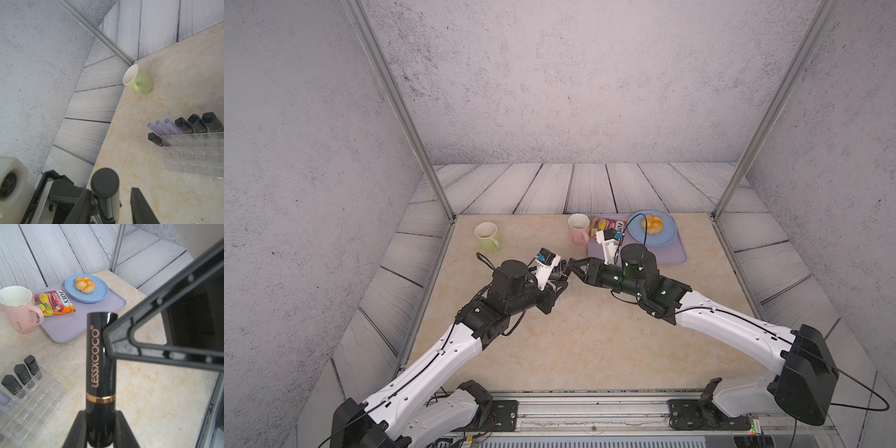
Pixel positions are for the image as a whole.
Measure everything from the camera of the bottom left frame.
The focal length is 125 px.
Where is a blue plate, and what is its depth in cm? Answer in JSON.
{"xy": [98, 295], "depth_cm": 55.1}
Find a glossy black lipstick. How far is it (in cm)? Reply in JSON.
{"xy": [100, 369], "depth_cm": 7.5}
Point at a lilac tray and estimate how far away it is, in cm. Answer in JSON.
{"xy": [77, 321], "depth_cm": 45.3}
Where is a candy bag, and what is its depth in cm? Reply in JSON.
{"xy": [54, 302], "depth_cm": 43.9}
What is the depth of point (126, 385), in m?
0.356
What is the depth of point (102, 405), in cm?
7.6
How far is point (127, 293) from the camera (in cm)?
63.9
